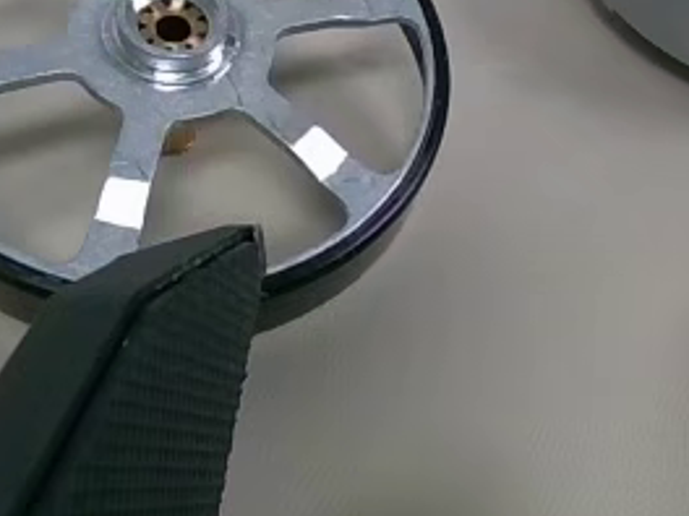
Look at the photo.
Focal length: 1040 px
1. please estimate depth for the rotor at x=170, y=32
It's 15.2 cm away.
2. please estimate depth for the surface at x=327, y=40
It's 18.8 cm away.
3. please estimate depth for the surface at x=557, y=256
It's 15.6 cm away.
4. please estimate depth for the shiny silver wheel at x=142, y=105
It's 14.4 cm away.
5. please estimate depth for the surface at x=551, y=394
It's 14.2 cm away.
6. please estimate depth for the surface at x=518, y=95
It's 18.0 cm away.
